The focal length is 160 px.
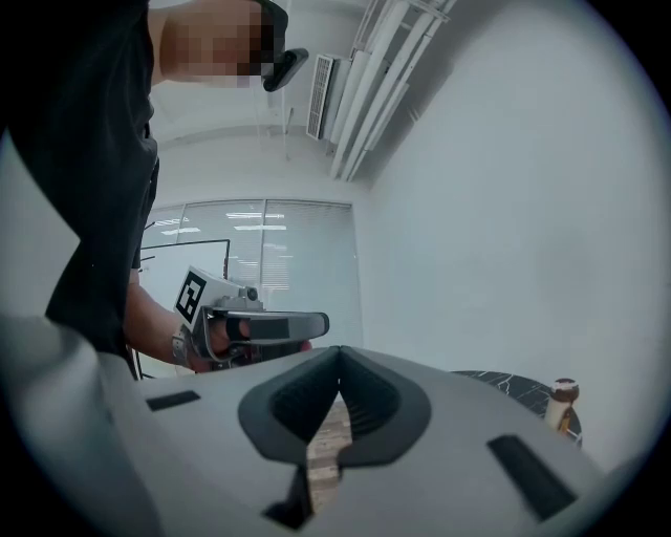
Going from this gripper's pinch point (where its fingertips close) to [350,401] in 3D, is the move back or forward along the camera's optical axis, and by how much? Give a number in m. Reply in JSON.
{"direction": "back", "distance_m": 0.021}

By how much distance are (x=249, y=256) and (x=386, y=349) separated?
183.7 centimetres

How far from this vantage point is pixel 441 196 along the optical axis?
0.976 meters

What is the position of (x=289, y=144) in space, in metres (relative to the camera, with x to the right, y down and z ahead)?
(-0.736, -1.922, 2.023)

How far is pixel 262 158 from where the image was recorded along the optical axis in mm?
1896

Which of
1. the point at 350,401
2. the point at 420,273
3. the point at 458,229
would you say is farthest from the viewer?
the point at 420,273

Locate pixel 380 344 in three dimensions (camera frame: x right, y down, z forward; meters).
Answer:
(0.483, 0.865, 1.671)

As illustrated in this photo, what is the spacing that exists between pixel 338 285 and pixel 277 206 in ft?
4.070

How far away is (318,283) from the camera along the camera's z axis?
1.765 metres

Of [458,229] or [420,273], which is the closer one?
[458,229]

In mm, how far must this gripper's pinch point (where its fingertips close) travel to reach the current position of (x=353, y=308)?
1749

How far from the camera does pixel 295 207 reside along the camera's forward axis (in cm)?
187.7

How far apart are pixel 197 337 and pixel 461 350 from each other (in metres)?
1.234

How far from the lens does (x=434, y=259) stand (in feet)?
3.514

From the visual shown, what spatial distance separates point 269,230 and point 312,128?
51.01 inches

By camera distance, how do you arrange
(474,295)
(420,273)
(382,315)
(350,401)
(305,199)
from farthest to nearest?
(305,199)
(382,315)
(420,273)
(474,295)
(350,401)

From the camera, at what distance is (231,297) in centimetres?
17.4

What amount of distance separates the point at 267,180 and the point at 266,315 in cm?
226.9

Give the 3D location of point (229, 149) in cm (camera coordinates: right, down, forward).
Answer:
(-168.2, -185.1, 182.5)

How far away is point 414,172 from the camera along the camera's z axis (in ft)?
4.045

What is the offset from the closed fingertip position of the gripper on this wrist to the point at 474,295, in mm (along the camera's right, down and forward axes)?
(814, 104, 651)

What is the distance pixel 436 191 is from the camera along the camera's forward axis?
1017 millimetres

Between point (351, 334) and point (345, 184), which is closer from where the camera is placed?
point (351, 334)

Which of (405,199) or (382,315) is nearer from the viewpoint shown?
(405,199)

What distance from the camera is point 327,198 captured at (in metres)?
1.970

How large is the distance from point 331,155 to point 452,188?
6.311 ft

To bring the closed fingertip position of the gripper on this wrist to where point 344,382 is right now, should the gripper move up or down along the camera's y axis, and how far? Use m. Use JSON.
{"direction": "down", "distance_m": 0.024}
